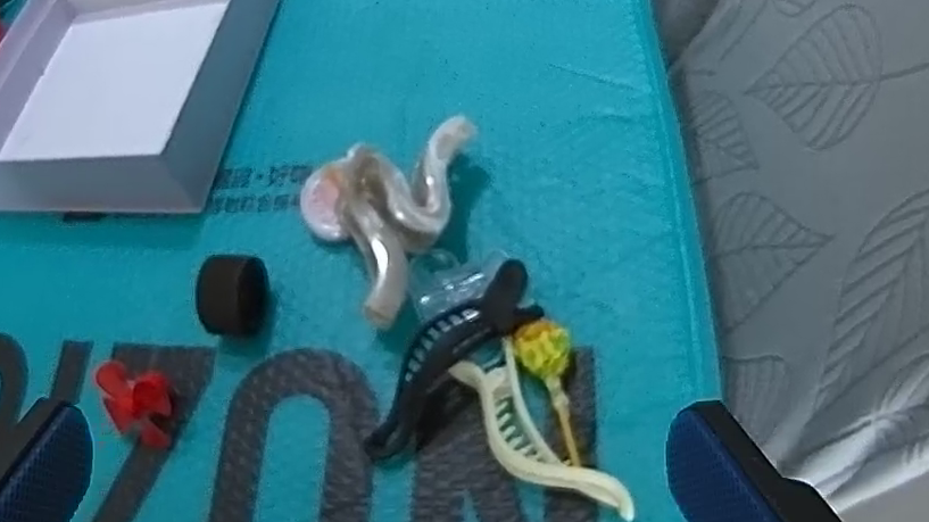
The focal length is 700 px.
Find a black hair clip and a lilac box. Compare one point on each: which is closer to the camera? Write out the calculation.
Black hair clip: pixel (466, 328), depth ≈ 32.0 cm
Lilac box: pixel (107, 97), depth ≈ 52.5 cm
Depths: 32.0 < 52.5
Closer: black hair clip
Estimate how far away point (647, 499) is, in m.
0.273
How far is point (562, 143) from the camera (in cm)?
39.9
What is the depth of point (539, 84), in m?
0.430
